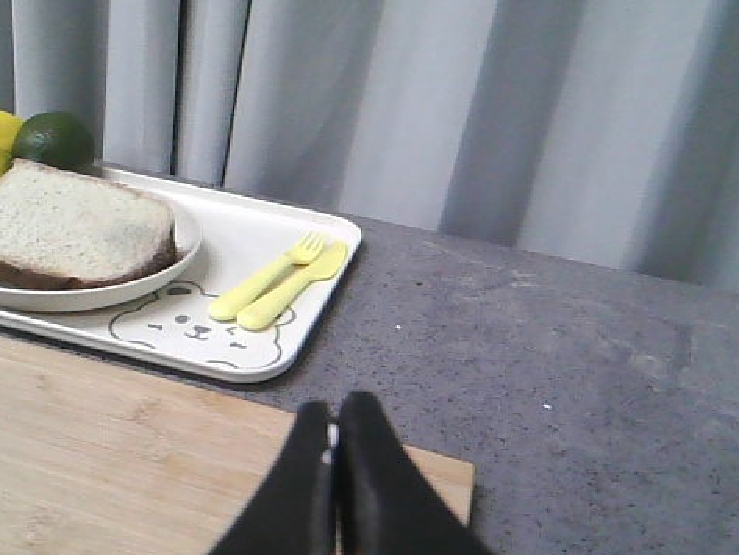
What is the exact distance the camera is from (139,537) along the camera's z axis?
0.330 m

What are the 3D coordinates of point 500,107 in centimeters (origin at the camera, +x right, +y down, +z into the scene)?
(11.9, -15.4, 69.9)

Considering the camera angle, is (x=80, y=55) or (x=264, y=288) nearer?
(x=264, y=288)

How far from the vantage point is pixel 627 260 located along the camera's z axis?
714 mm

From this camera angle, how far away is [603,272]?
27.17 inches

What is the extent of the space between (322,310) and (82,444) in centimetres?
22.2

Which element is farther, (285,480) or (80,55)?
(80,55)

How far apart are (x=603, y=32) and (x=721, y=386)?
1.035 ft

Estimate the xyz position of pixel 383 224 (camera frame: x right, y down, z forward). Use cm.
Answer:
(1.3, -5.0, 72.0)

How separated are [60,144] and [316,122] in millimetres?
241

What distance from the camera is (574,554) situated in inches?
15.13

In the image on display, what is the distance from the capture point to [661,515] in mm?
418

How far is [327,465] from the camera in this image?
92 millimetres

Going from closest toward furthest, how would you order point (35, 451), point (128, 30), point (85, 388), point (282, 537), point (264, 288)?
point (282, 537), point (35, 451), point (85, 388), point (264, 288), point (128, 30)

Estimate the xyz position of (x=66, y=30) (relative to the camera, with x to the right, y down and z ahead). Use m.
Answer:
(-0.300, -0.244, 0.743)

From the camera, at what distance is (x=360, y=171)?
778 millimetres

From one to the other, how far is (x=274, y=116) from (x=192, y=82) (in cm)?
8.4

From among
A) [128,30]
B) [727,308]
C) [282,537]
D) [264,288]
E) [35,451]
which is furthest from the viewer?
[128,30]

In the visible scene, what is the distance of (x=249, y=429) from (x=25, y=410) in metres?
0.114

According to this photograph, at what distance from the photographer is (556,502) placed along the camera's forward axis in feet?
1.360

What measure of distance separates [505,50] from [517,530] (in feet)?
1.408

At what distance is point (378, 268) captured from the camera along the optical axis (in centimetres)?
63.3
